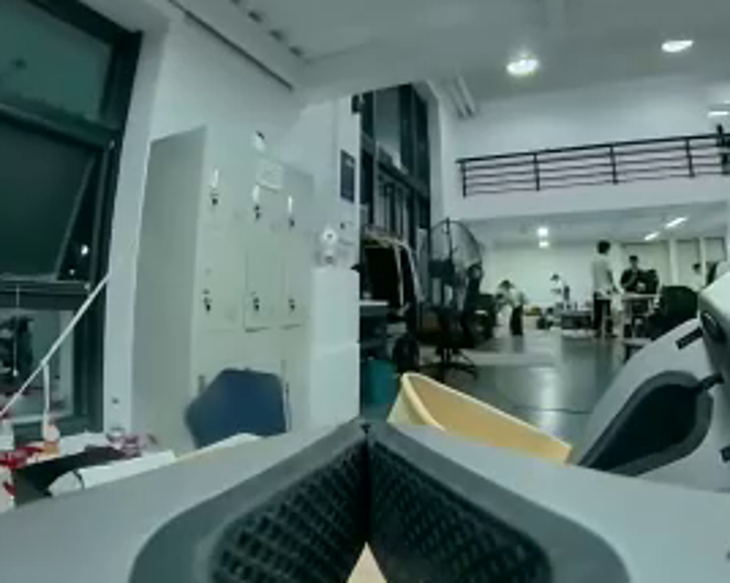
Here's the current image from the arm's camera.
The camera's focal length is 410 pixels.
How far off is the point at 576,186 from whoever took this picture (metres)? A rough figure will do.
roughly 4.72 metres

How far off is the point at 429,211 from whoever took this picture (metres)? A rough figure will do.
roughly 5.21 metres

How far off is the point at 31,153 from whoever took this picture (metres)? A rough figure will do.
roughly 1.88 metres

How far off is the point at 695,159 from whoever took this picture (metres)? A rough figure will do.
roughly 4.14 metres

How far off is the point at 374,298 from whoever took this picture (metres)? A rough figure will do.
roughly 4.68 metres

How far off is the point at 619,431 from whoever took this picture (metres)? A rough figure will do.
roughly 0.20 metres

